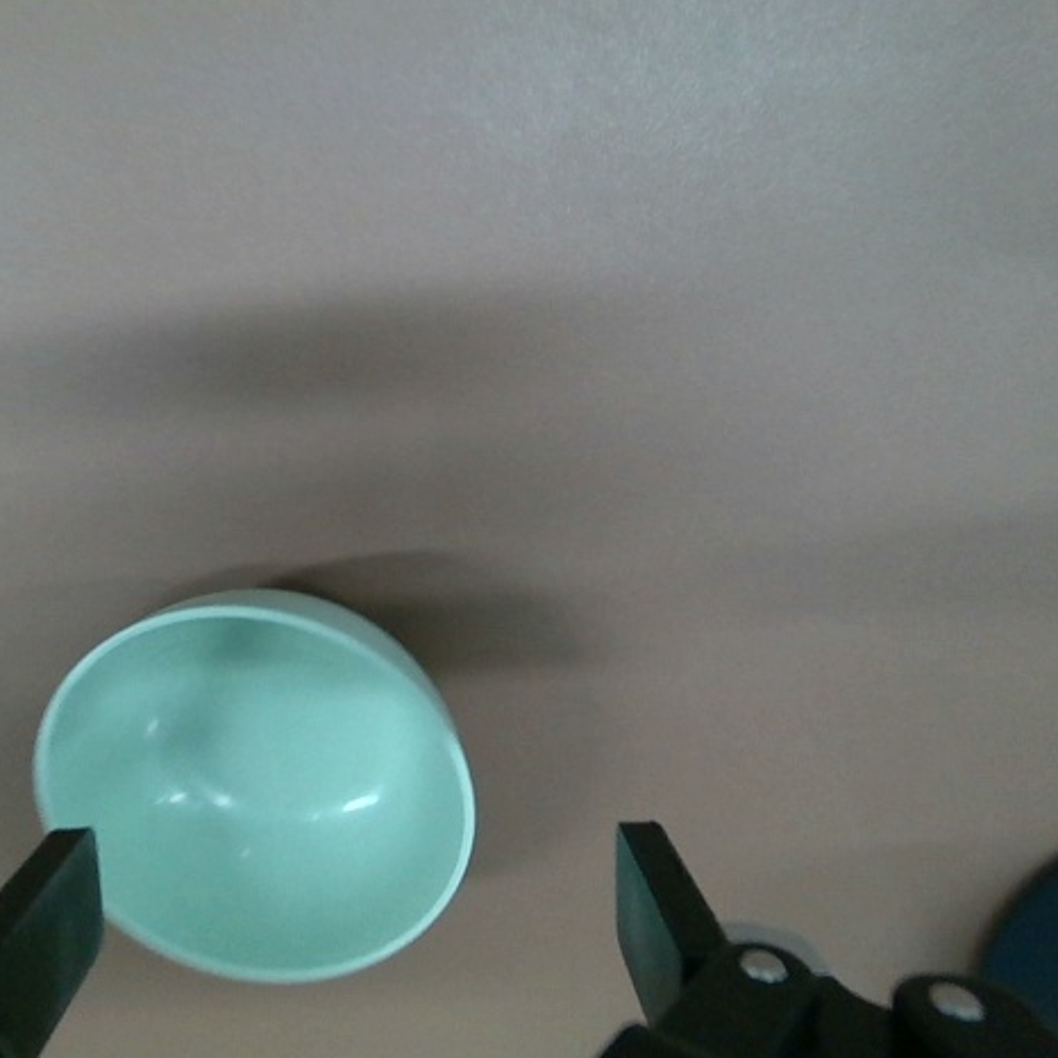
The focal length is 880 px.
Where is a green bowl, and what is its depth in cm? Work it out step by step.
Location: (255, 750)
Edge pixels: (148, 620), (377, 959)
Span in the image = √((377 - 148)² + (959 - 620)²) = 409 px
Actual span ≈ 13.2 cm
Depth = focal length × actual span / span in the image = 880 × 13.2 / 409 = 28.4 cm
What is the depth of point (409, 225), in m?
0.26
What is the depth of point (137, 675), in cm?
29.5
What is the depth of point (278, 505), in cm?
28.9
